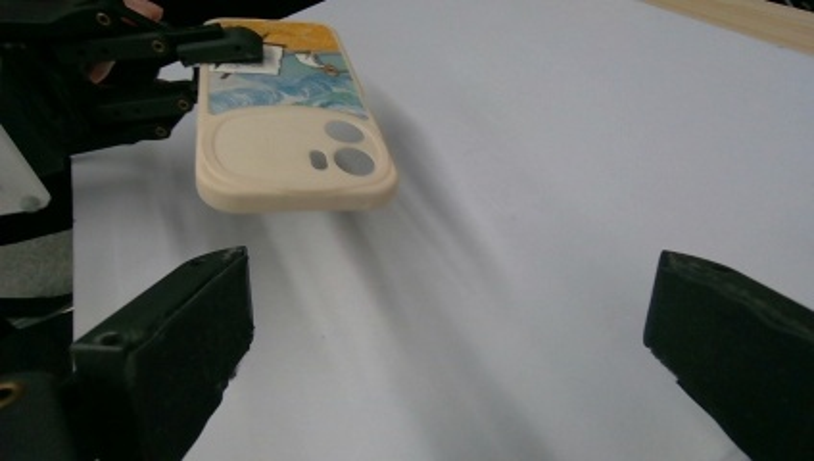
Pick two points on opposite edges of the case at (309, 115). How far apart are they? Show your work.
True size: about 7.7 cm
Opposite edges: (198, 115), (373, 115)
Apparent size = 373 - 198 = 175 px
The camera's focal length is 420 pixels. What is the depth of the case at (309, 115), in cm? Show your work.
Distance = focal length * true size / apparent size = 420 * 7.7 / 175 = 18.5 cm
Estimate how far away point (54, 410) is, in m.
0.05
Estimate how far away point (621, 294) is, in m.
0.20
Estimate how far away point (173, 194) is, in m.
0.33
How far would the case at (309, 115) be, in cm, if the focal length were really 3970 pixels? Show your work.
Distance = focal length * true size / apparent size = 3970 * 7.7 / 175 = 174.7 cm
